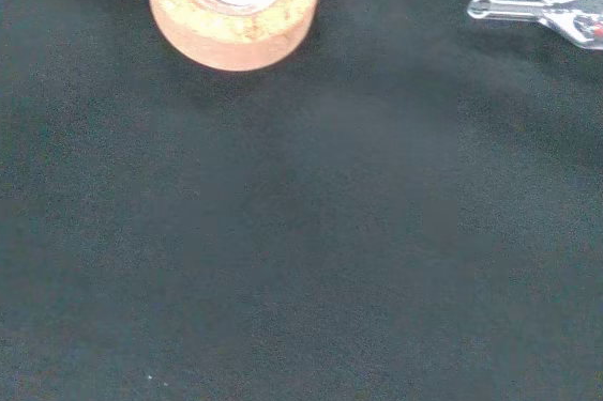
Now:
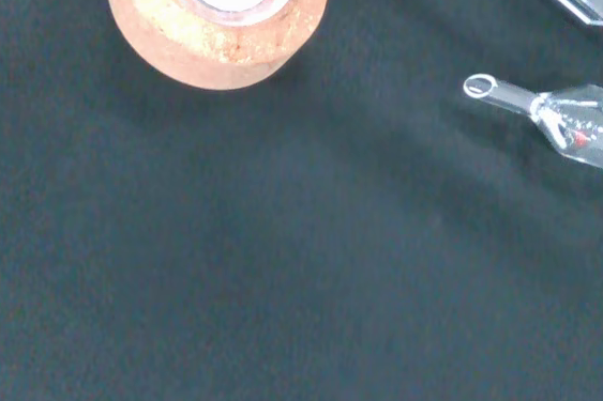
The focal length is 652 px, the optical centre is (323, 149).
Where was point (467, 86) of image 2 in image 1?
[471, 9]
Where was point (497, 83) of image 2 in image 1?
[497, 0]
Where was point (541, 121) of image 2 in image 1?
[551, 22]
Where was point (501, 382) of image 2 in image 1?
[563, 256]
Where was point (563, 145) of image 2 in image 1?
[583, 40]
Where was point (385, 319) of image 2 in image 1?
[439, 221]
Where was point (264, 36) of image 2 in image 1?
[273, 14]
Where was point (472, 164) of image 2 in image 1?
[495, 76]
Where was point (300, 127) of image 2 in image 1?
[330, 82]
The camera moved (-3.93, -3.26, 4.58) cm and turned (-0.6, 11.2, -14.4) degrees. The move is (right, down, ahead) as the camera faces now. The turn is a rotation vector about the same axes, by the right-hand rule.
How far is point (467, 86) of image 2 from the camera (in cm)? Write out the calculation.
Same point in image 1: (471, 9)
Lens distortion: small
With the camera's turn undone = (471, 9) rotated by (0.6, -11.2, 14.4) degrees = (372, 31)
Parallax in x = 372 - 467 = -95 px
Pixels from centre = 372 - 323 = 49 px
Depth = (focal length × move right - pixels from centre × move ahead) / parallax = (652 × (-3.93) - 49 × 4.58) / (-95) = (-2562.36 - 224.42) / (-95) = -2786.78 / (-95) = 29.3 cm
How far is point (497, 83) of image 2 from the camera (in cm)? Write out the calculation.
Same point in image 1: (497, 0)
Lens distortion: small
With the camera's turn undone = (497, 0) rotated by (0.6, -11.2, 14.4) degrees = (398, 29)
Parallax in x = 398 - 497 = -99 px
Pixels from centre = 398 - 323 = 75 px
Depth = (focal length × move right - pixels from centre × move ahead) / parallax = (652 × (-3.93) - 75 × 4.58) / (-99) = (-2562.36 - 343.5) / (-99) = -2905.86 / (-99) = 29.4 cm
